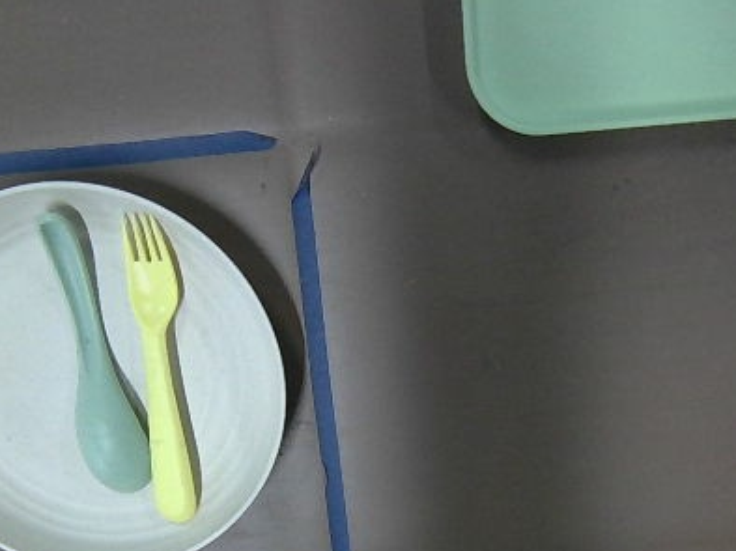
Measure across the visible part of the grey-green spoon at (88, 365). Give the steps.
Physical size ≈ 14.9 cm
Endpoints: (41, 218), (129, 492)
Size in pixels = √((129 − 41)² + (492 − 218)²) = 288 px
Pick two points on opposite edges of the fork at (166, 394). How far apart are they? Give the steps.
Physical size ≈ 16.2 cm
Endpoints: (144, 213), (183, 522)
Size in pixels = √((183 − 144)² + (522 − 213)²) = 311 px
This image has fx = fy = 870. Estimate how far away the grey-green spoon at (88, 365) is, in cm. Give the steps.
Depth = focal length × physical size / size in pixels = 870 × 14.9 / 288 = 45.0 cm
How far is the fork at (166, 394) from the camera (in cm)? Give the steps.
Depth = focal length × physical size / size in pixels = 870 × 16.2 / 311 = 45.3 cm
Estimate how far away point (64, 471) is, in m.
0.472
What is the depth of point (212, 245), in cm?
41.5
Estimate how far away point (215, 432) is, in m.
0.460
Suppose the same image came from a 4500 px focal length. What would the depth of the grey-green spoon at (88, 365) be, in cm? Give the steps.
Depth = focal length × physical size / size in pixels = 4500 × 14.9 / 288 = 232.8 cm
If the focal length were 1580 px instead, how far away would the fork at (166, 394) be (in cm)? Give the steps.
Depth = focal length × physical size / size in pixels = 1580 × 16.2 / 311 = 82.3 cm
